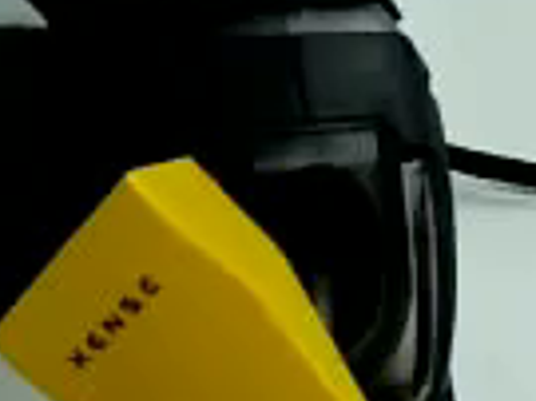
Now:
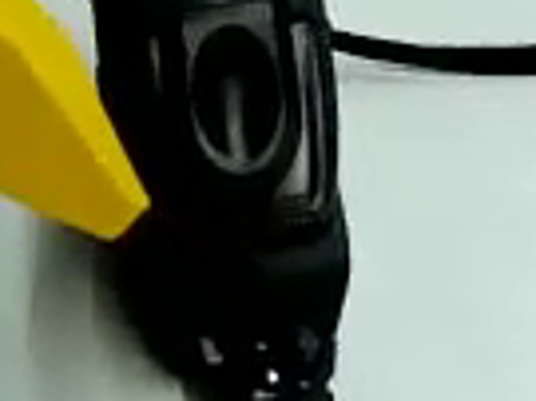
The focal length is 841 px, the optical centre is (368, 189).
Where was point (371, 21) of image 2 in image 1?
[481, 135]
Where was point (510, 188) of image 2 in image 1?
out of view
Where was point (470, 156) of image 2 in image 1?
out of view
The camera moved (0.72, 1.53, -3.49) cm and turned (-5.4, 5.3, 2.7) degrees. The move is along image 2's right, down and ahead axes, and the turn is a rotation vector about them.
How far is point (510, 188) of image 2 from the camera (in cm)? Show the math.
In image 1: out of view, so can't triangulate
Depth ≈ 23.5 cm
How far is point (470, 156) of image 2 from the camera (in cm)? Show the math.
In image 1: out of view, so can't triangulate
Depth ≈ 24.6 cm
